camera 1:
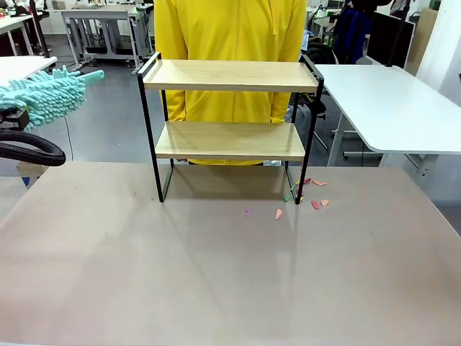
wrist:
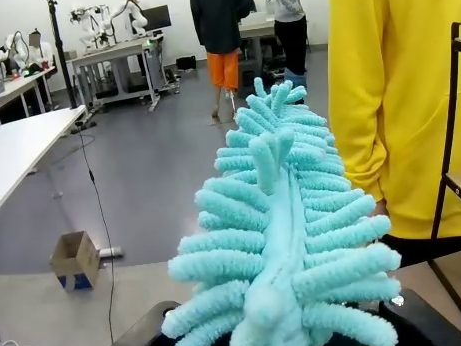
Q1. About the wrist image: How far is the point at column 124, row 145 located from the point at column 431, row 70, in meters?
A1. 3.51 m

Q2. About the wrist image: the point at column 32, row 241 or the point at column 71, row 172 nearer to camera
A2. the point at column 32, row 241

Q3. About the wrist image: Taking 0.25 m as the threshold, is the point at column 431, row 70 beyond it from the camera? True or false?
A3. true

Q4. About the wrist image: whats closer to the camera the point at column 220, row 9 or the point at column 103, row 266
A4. the point at column 103, row 266

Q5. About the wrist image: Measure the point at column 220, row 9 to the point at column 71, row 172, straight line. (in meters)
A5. 2.10 m

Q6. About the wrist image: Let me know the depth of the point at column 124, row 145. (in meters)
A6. 3.72 m

